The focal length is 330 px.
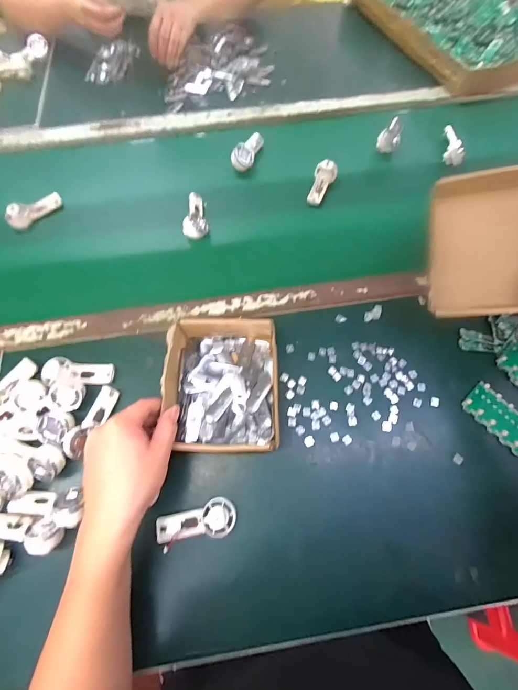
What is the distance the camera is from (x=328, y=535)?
0.405 meters

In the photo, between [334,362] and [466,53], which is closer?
[334,362]

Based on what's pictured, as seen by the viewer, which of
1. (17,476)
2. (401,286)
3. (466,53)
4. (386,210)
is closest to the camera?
(17,476)

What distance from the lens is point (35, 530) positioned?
378mm

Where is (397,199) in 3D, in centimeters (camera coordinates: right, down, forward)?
(24.2, -25.4, 58.0)

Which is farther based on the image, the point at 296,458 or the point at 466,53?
the point at 466,53

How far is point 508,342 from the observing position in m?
0.476

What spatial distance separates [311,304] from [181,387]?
23.1cm

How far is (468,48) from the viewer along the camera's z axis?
67.7cm

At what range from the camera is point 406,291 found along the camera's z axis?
0.512 meters

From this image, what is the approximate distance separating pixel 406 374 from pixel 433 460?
117 millimetres

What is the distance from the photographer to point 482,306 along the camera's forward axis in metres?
0.445

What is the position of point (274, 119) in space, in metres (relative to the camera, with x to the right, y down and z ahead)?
(0.032, -0.452, 0.664)

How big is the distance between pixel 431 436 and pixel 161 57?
0.867m

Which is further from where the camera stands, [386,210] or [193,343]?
[386,210]

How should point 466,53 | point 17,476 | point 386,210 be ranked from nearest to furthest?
point 17,476 < point 386,210 < point 466,53

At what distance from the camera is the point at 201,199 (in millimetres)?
590

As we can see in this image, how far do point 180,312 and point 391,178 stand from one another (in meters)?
0.450

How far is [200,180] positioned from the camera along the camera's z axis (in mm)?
634

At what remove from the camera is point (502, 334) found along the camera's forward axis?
1.582 feet

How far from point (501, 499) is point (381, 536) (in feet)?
0.538

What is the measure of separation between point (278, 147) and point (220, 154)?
11.2cm

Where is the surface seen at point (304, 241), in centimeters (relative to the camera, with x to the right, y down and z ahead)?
(8.2, -18.9, 60.4)
